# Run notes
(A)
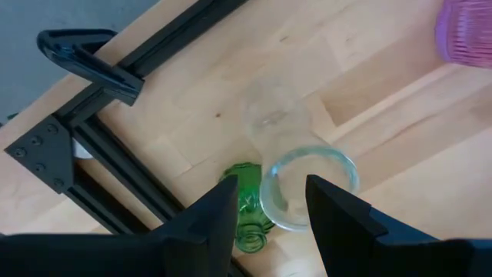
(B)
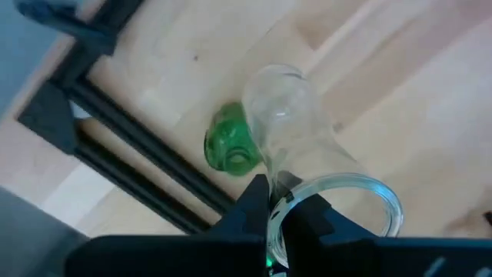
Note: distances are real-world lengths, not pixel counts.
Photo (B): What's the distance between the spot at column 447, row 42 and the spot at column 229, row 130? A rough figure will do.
246 millimetres
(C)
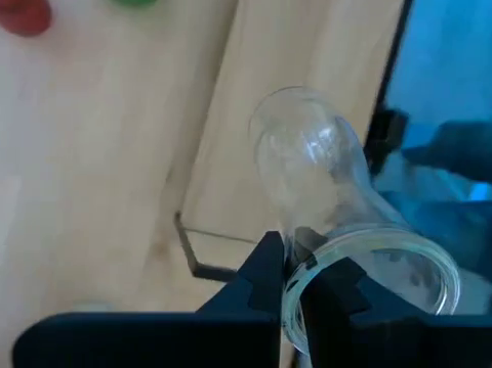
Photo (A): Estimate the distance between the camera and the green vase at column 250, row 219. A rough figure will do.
222 millimetres
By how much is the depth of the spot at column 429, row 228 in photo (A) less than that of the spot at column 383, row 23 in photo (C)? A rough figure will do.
87 millimetres
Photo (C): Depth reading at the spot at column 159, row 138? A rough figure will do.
388 millimetres
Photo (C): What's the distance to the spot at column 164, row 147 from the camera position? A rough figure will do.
391 millimetres
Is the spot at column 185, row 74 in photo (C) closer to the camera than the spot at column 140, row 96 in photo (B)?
No
